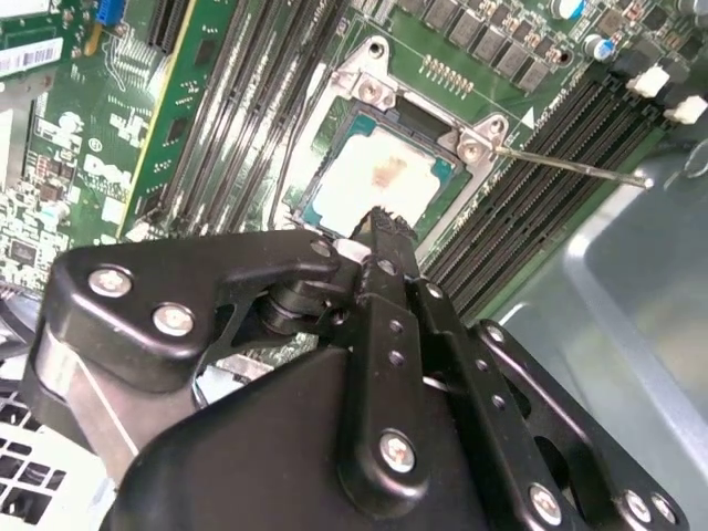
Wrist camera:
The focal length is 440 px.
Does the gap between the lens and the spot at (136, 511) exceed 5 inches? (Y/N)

N

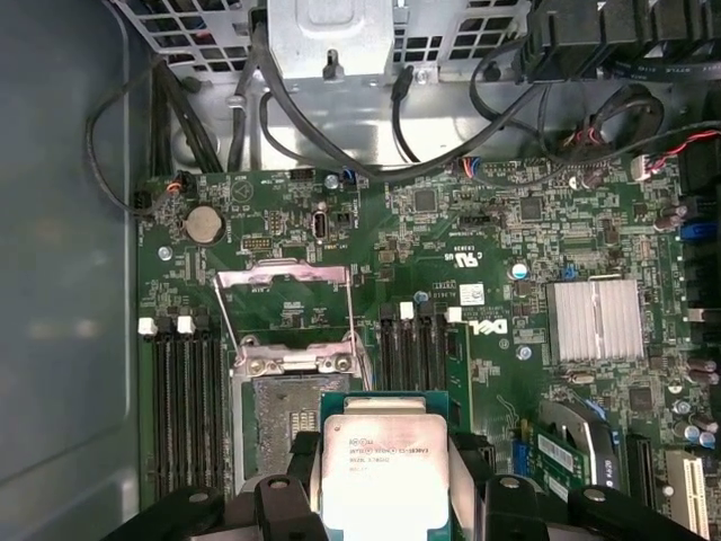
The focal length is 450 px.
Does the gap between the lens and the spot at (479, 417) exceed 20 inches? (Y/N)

N

